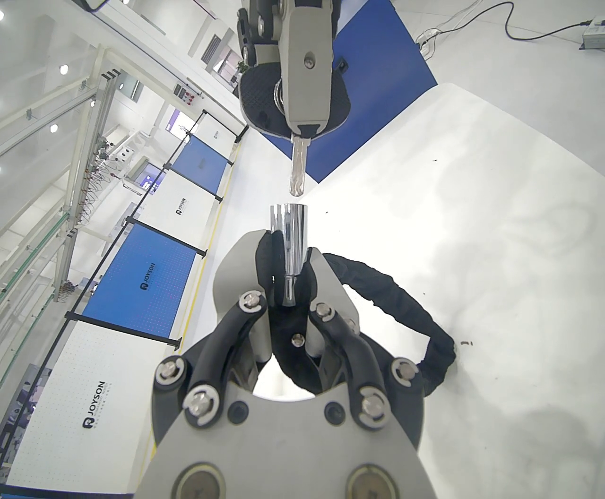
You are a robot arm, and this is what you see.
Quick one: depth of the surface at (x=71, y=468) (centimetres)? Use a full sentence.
The z-distance from the camera to the surface at (x=71, y=468) is 169.3 cm.
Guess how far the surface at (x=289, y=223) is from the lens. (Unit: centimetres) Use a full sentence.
The surface at (x=289, y=223) sits 11.0 cm from the camera.
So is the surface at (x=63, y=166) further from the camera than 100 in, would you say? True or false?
true
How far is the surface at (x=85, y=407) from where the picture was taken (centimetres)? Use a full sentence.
The range from the camera to the surface at (x=85, y=407) is 197.4 cm.
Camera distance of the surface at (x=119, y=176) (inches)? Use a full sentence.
The z-distance from the camera to the surface at (x=119, y=176) is 198.3 in.
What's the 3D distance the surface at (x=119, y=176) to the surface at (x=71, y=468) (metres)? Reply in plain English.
Straight-line distance, the surface at (x=119, y=176) to the surface at (x=71, y=468): 5.346 m.
